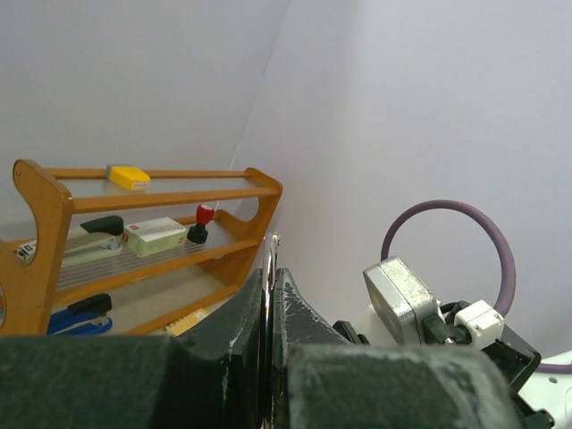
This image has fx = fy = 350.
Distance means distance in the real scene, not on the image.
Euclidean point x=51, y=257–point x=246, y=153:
58 centimeters
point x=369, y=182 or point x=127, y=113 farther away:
point x=369, y=182
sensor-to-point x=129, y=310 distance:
68 centimeters
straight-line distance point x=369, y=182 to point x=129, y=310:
56 centimeters
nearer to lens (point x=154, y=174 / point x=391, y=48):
point x=154, y=174
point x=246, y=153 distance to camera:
91 centimeters
